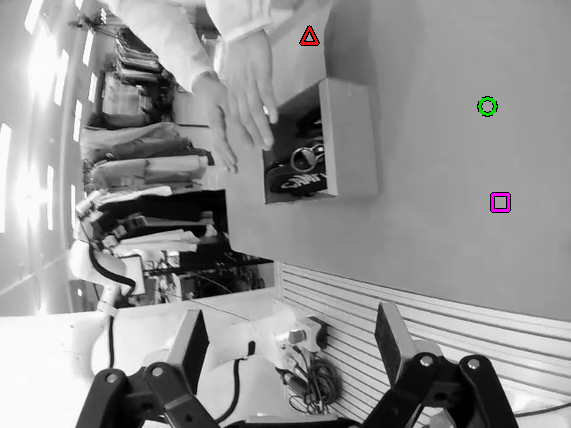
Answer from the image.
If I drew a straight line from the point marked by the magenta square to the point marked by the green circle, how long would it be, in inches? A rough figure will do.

4 inches

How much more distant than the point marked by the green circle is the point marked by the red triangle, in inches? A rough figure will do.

7 inches

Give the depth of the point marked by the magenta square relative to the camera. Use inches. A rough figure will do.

12 inches

